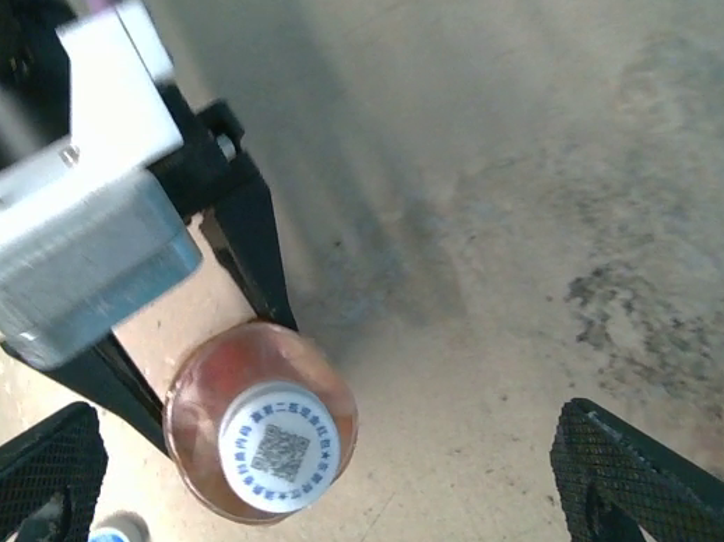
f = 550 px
Real dimensions only: which is smaller, the amber-brown plastic tea bottle at (260, 421) or the printed code at (283, 449)?
(A) the amber-brown plastic tea bottle (B) the printed code
Answer: (B) the printed code
Imagine sliding the printed code at (283, 449) to where the amber-brown plastic tea bottle at (260, 421) is: how far left/right, up/down and forward/back does it go, by the camera's axes? Report lengths in metres.
Answer: Left 0.006 m / up 0.007 m / back 0.000 m.
